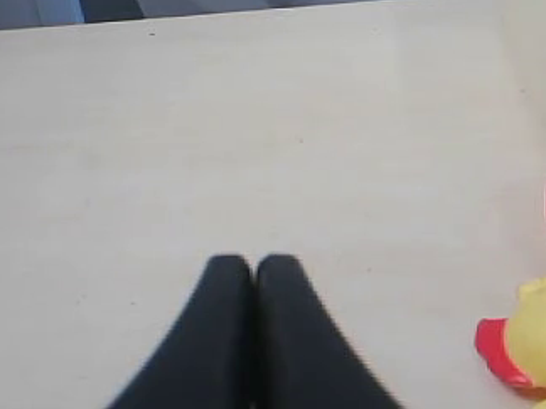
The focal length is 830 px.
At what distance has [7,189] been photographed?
50.9 cm

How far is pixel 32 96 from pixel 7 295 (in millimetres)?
219

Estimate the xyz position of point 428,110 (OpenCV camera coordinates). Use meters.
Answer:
(0.099, -0.060, 0.526)

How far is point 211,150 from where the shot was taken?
1.696ft

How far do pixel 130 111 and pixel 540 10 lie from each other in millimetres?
276

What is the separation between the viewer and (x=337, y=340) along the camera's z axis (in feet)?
0.313

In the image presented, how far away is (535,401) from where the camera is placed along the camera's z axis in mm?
344

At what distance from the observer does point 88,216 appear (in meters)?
0.477

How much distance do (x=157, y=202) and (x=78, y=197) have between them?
5.0 cm

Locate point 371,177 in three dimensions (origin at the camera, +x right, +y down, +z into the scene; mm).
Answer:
(56, -15, 475)

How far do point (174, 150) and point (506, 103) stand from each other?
0.692ft

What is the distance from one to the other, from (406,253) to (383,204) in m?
0.042

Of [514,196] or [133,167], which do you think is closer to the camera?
[514,196]

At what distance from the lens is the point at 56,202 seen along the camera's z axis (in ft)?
1.611

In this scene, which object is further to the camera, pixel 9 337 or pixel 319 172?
pixel 319 172

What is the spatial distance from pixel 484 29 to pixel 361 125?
0.156 m

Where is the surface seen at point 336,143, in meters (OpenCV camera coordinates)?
(0.039, -0.037, 0.506)

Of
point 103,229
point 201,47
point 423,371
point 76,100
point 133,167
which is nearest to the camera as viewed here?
point 423,371

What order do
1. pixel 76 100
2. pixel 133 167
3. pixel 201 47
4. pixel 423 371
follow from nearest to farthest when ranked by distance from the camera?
1. pixel 423 371
2. pixel 133 167
3. pixel 76 100
4. pixel 201 47

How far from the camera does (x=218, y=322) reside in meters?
0.097

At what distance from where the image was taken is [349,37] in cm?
62.5

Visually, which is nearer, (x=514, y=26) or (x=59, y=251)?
(x=59, y=251)

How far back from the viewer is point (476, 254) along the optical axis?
0.415 m
